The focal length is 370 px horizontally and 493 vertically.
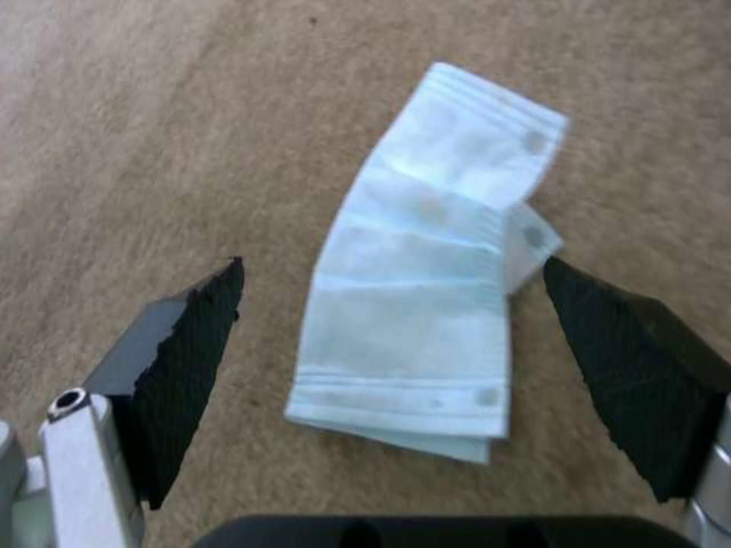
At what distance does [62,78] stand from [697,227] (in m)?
0.451

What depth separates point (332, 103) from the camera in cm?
19.8

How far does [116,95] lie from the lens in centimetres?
28.2

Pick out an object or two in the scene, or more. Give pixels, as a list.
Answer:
- folded pale blue mask (426, 297)

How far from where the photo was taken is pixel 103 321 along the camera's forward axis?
195mm

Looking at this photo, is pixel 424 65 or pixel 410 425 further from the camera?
pixel 424 65

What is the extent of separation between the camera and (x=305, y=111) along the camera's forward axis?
8.00 inches

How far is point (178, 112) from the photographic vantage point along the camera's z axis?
244mm

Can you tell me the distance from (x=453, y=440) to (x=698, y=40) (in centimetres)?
15.1

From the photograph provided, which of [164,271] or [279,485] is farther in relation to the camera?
[164,271]

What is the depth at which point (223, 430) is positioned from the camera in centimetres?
14.9

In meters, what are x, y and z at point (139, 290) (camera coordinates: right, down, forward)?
(-0.119, 0.006, 0.195)

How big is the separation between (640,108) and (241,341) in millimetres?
177

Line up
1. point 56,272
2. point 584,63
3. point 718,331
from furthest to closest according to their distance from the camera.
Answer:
point 56,272
point 584,63
point 718,331

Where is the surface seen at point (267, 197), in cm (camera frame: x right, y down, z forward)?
(-5.0, -2.9, 18.9)

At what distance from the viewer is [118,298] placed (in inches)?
7.81

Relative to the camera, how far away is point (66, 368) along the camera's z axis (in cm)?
19.1

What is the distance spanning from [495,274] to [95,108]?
0.314m
